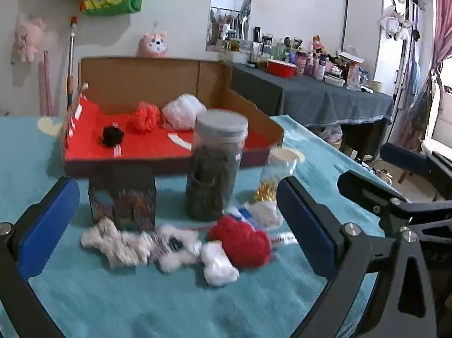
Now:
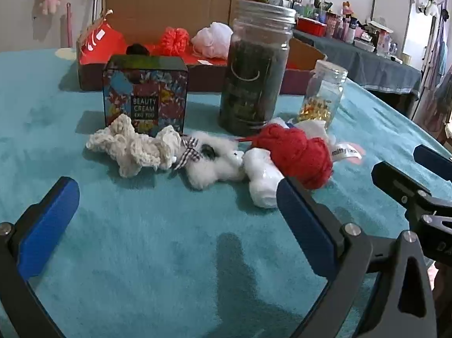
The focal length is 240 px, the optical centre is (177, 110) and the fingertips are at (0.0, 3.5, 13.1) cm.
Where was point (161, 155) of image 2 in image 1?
[139, 257]
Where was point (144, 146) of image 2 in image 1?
[126, 252]
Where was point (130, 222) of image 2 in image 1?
[121, 299]
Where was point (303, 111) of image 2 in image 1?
[258, 192]
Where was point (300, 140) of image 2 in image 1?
[245, 235]
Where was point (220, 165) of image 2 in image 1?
[183, 256]
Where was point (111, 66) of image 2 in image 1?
[94, 184]
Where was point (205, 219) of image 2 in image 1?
[172, 294]
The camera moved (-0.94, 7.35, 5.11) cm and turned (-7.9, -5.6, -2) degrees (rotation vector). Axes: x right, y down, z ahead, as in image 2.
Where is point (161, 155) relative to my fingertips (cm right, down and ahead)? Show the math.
Same point in image 1: (139, 257)
Lens distortion: too large to triangulate
Depth by eye ~ 15.0 cm
Right of the camera = (x - centre x) * depth / focal length = (161 - 177) * 15.0 / 240 = -1.0 cm
Down from the camera = (y - centre y) * depth / focal length = (155 - 110) * 15.0 / 240 = 2.8 cm
Offset = (right, down, depth) - fingertips = (-1.0, 2.8, 15.0) - (0.0, 3.5, 13.1) = (-1.0, -0.7, 1.9) cm
Is that point where the fingertips would close? no
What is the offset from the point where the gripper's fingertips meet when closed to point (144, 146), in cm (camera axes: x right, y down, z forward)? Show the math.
Same point in image 1: (126, 252)
Lens distortion: too large to triangulate
Depth by eye ~ 15.2 cm
Right of the camera = (x - centre x) * depth / focal length = (144 - 177) * 15.2 / 240 = -2.1 cm
Down from the camera = (y - centre y) * depth / focal length = (146 - 110) * 15.2 / 240 = 2.3 cm
Offset = (right, down, depth) - fingertips = (-2.1, 2.3, 15.2) - (0.0, 3.5, 13.1) = (-2.1, -1.2, 2.1) cm
Is that point where the fingertips would close? no
